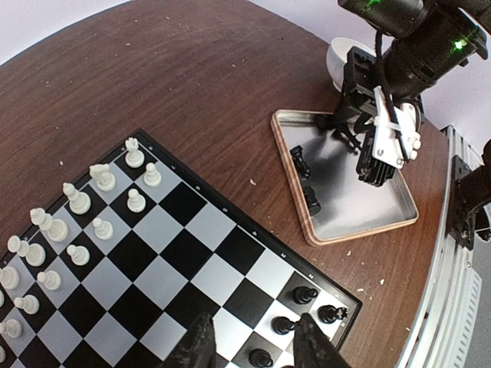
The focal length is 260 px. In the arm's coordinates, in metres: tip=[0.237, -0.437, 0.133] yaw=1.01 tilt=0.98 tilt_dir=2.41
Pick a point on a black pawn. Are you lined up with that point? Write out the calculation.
Black pawn: pixel (259, 358)
Spot straight below the gripper: (223, 326)
Error right in the image ≈ 0.028 m
Error up in the image ≈ -0.025 m
Image right, in the arm's axes = (cos(yaw), sin(yaw)) = (cos(1.01), sin(1.01)) = (0.532, 0.847)
Image up, in the arm's axes = (-sin(yaw), cos(yaw)) = (-0.847, 0.532)
Move = error right × image right + error up × image up = 0.028 × (0.532, 0.847) + (-0.025) × (-0.847, 0.532) = (0.036, 0.010) m
Goal = tip + move = (0.237, -0.437) + (0.036, 0.010) = (0.273, -0.427) m
Length of the move = √(0.036² + 0.010²) = 0.037 m
Lined up (within 0.02 m)? 0.037 ≥ 0.02, so no
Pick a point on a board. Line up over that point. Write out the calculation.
Board: pixel (186, 257)
Spot straight below the gripper: (223, 326)
Error right in the image ≈ -0.032 m
Error up in the image ≈ 0.053 m
Image right, in the arm's axes = (cos(yaw), sin(yaw)) = (cos(1.01), sin(1.01)) = (0.532, 0.847)
Image up, in the arm's axes = (-sin(yaw), cos(yaw)) = (-0.847, 0.532)
Move = error right × image right + error up × image up = -0.032 × (0.532, 0.847) + 0.053 × (-0.847, 0.532) = (-0.062, 0.001) m
Goal = tip + move = (0.237, -0.437) + (-0.062, 0.001) = (0.175, -0.436) m
Length of the move = √((-0.062)² + 0.001²) = 0.062 m
Lined up already (within 0.02 m)? 0.062 ≥ 0.02, so no
